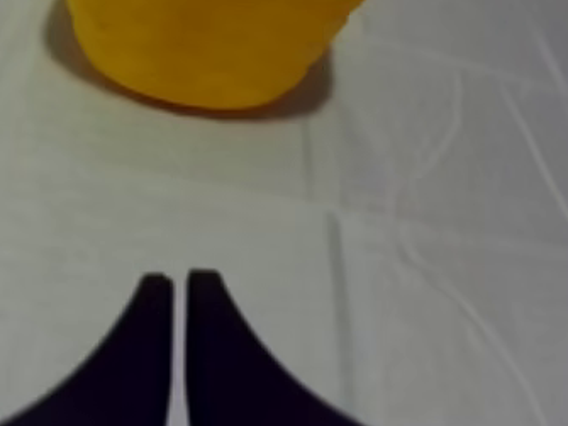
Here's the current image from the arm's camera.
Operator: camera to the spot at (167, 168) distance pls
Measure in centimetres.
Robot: about 34 centimetres
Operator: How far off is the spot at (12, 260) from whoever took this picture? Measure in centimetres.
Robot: about 28 centimetres
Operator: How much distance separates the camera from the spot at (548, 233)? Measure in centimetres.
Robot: about 41 centimetres
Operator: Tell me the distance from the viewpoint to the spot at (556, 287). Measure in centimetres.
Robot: about 38 centimetres
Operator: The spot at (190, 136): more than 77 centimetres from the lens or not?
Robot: no
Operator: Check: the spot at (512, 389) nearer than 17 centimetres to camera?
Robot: no
